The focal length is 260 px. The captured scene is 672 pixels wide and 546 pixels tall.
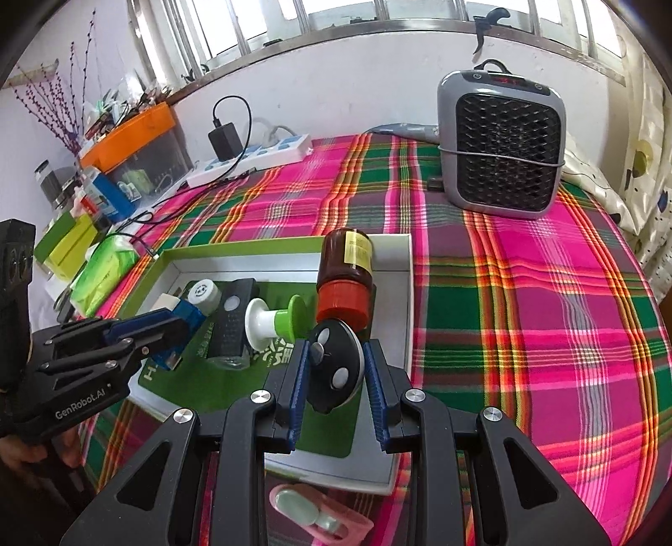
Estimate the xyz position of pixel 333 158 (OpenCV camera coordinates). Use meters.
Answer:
(-0.001, -0.186, 0.358)

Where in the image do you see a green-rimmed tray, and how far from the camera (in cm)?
(235,252), 20.4 cm

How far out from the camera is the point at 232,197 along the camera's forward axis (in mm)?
342

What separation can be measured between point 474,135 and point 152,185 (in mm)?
630

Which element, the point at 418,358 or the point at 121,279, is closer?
the point at 418,358

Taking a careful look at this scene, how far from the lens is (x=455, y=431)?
0.202 ft

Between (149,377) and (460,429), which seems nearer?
(460,429)

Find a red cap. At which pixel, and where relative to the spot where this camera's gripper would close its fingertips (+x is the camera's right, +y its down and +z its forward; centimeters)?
[343,304], offset (0.3, -2.6, -0.5)

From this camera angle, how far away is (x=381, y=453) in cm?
10.9

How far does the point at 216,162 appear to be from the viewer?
43.2 centimetres

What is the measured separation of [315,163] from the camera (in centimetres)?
35.7

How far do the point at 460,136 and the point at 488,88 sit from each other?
0.164ft

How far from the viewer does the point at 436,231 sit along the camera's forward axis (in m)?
0.21

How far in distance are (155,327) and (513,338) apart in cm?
22.5

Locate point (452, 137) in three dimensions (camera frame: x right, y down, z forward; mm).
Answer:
(95, -116, 167)

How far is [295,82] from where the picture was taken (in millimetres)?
375

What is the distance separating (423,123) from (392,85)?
3.43 inches

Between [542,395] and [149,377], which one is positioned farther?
[149,377]

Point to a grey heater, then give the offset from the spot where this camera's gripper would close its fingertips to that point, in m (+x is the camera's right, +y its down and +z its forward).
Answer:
(502,147), offset (0.131, -0.142, 0.022)

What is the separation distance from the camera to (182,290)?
0.23 meters
